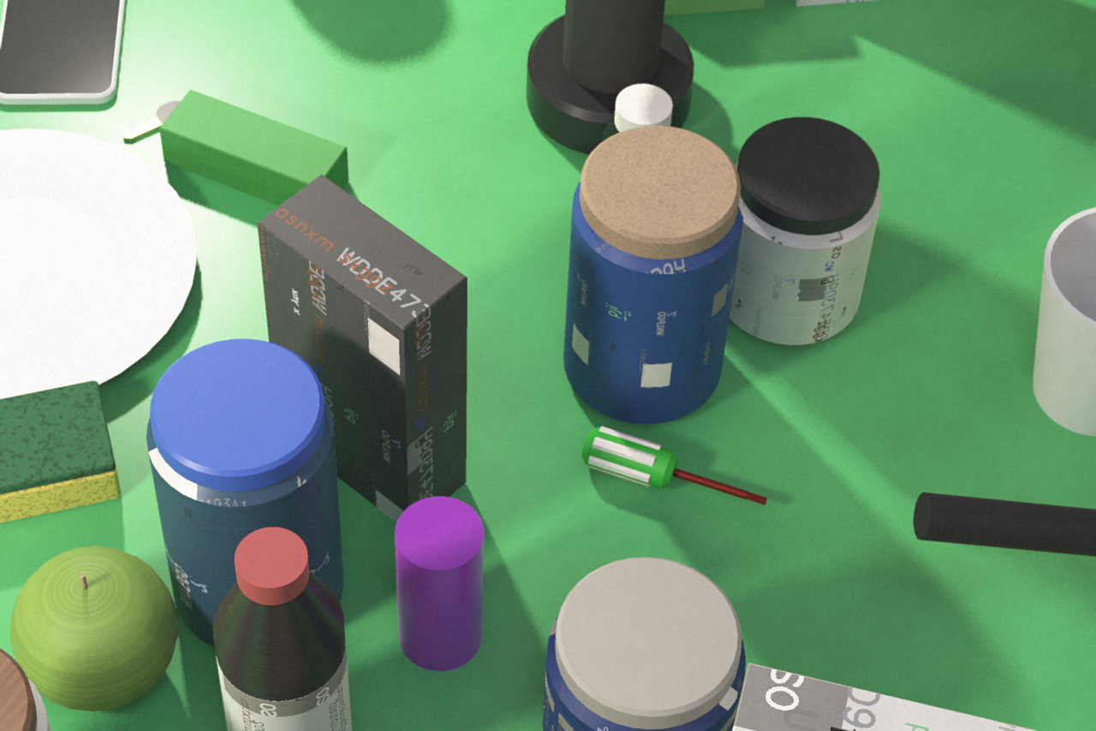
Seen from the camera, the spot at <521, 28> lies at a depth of 1.41 meters.
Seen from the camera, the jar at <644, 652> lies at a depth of 1.03 meters.
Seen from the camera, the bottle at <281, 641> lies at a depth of 0.98 meters.
